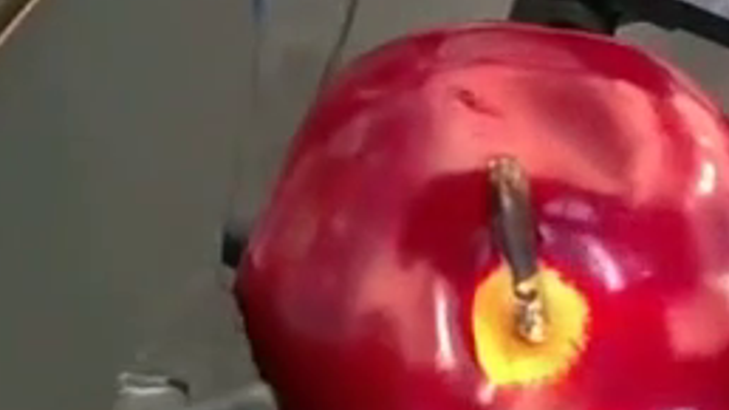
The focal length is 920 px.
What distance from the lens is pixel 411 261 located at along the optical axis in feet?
0.306

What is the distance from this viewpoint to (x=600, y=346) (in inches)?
3.61

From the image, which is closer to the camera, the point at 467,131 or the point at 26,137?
the point at 467,131

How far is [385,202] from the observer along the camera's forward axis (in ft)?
0.313

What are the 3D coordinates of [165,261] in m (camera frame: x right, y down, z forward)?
(-0.068, 0.020, 0.338)

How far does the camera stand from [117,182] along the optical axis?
1.196ft

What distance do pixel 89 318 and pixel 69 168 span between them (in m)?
0.072

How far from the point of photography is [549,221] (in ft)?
0.302

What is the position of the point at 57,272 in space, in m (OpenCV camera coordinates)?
(-0.103, 0.023, 0.337)

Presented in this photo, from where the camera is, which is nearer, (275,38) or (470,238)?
(470,238)

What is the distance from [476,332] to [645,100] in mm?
32

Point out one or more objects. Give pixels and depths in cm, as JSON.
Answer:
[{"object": "stem", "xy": [507, 236], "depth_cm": 8.9}]

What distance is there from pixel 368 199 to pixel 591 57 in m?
0.031

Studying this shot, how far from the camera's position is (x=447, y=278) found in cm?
9.2

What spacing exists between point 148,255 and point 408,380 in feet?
0.850

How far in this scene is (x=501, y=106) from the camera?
0.321 feet

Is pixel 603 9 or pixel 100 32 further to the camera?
pixel 100 32

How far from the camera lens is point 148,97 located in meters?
0.396
